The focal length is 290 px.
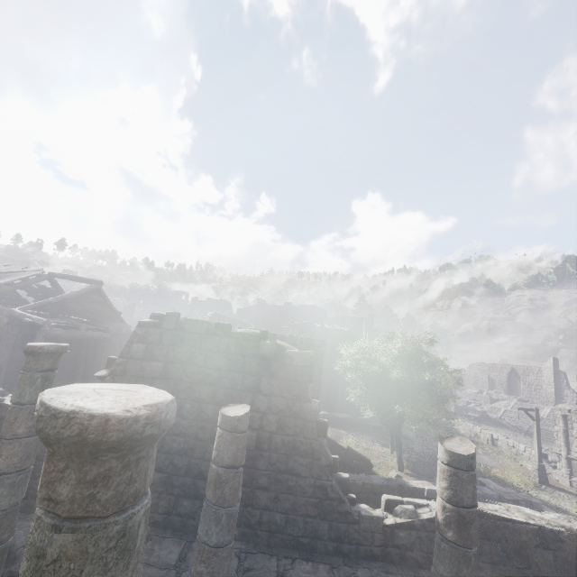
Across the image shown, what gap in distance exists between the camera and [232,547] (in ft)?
14.2

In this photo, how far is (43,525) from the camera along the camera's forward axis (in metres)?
1.22

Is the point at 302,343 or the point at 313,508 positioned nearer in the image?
the point at 313,508

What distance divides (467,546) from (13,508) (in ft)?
22.6

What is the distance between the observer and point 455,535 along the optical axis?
4219 millimetres

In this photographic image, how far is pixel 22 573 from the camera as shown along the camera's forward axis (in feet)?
3.93

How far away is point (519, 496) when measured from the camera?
1312 centimetres

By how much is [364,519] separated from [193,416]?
4639 mm

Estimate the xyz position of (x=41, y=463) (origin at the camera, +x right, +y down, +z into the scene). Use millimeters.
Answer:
(-5853, 4162, 6848)

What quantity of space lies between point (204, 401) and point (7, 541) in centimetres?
368

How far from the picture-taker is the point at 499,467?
2153 cm

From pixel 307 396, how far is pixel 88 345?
19490mm

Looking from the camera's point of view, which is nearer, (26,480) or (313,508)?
(26,480)

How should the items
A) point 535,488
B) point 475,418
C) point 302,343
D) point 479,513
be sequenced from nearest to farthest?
point 479,513 < point 302,343 < point 535,488 < point 475,418

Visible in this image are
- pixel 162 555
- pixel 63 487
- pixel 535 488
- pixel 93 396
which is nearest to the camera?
pixel 63 487

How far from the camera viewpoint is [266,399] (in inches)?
282

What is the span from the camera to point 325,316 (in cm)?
4884

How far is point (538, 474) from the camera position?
1953cm

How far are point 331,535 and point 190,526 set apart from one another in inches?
127

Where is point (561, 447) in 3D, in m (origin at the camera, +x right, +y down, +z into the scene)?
(19.50, 11.38, 20.62)

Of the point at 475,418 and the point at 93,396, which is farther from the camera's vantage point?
the point at 475,418

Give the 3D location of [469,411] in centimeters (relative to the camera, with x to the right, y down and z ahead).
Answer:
(2316, 1577, 3697)

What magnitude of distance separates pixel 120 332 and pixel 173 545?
20.0m
